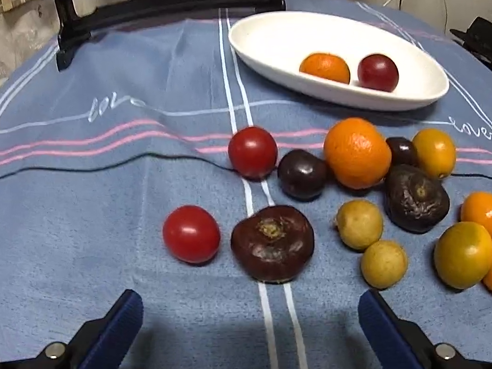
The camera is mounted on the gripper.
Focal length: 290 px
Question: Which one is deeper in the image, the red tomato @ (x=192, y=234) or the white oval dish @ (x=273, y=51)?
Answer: white oval dish

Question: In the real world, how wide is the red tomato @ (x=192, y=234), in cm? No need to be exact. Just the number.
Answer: 3

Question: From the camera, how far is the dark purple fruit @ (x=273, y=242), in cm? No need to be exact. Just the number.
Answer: 14

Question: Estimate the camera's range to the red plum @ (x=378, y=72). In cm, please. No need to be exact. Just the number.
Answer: 22

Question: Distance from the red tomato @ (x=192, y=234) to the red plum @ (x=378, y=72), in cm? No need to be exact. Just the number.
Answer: 22

